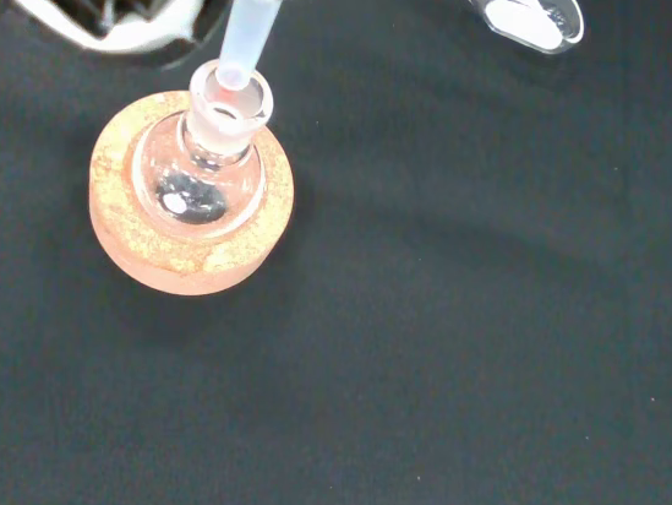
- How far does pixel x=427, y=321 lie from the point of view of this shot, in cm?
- approx. 34.1 cm
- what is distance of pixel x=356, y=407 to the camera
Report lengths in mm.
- approx. 317 mm
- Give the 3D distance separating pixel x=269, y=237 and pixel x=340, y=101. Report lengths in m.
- approx. 0.097 m
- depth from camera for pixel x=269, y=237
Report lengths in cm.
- approx. 30.0 cm
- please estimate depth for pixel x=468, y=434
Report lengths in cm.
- approx. 32.9 cm
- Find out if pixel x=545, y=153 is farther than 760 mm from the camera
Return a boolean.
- false
